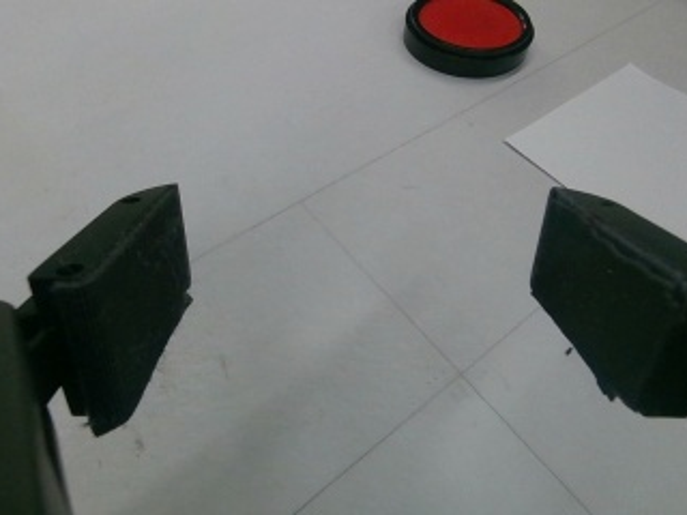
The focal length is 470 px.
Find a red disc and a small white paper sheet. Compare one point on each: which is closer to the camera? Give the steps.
Red disc: pixel (473, 24), depth ~ 24.8 cm
Small white paper sheet: pixel (636, 144), depth ~ 21.5 cm
Depths: 21.5 < 24.8
Closer: small white paper sheet
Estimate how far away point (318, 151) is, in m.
0.207
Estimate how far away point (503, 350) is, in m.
0.156
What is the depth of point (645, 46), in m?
0.261
